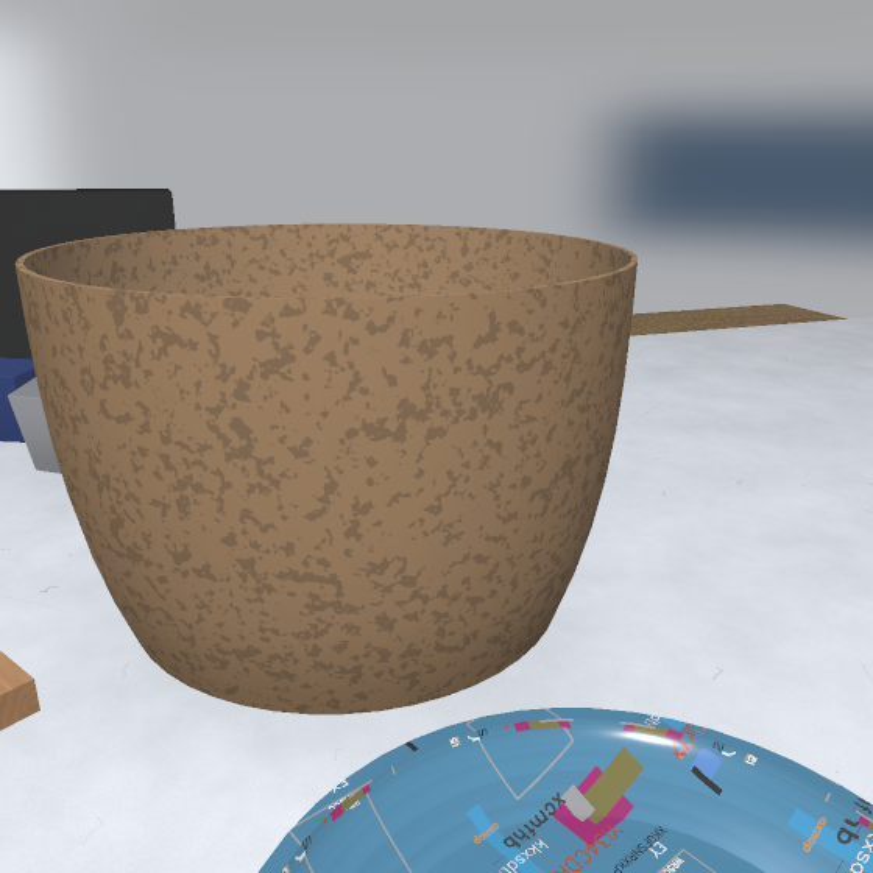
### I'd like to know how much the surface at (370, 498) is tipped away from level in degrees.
86

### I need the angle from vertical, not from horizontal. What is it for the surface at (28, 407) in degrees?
12

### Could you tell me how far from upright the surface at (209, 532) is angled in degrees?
7

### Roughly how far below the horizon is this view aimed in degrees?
20

